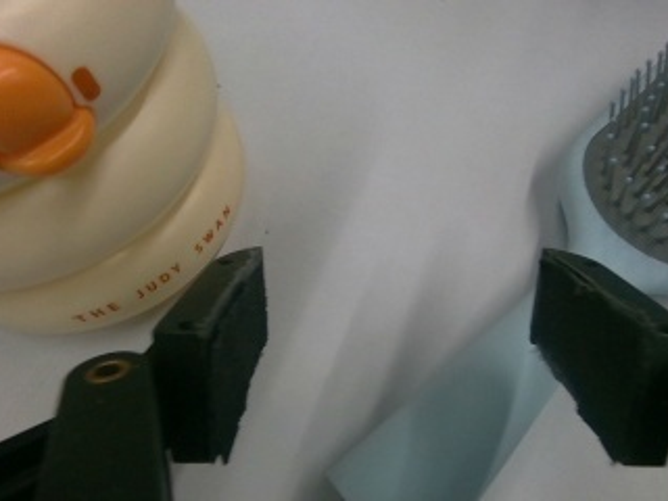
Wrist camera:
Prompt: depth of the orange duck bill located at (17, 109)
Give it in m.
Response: 0.076

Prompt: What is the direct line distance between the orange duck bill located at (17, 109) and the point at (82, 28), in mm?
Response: 18

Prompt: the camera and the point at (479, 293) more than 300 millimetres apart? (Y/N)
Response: N.

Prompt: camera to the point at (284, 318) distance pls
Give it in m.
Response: 0.150

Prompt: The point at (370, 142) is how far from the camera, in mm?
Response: 181

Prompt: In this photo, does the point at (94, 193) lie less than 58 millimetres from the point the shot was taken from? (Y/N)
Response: N.

